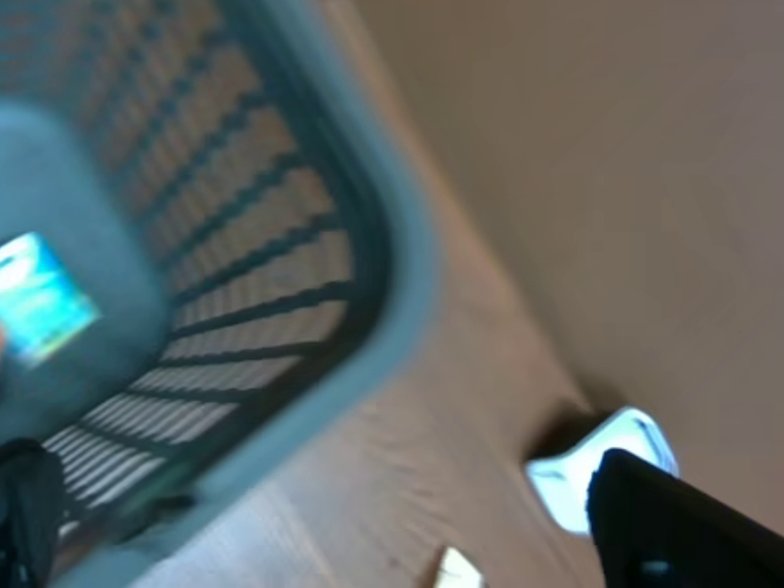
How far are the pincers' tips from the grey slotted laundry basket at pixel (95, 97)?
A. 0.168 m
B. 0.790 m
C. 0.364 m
C
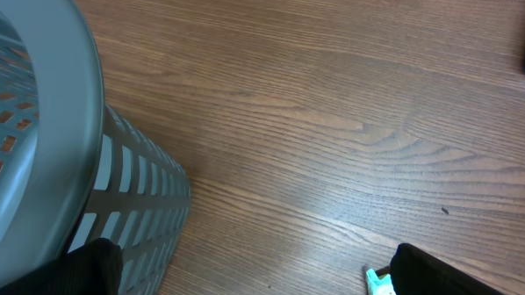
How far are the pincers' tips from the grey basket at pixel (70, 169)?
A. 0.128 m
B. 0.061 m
B
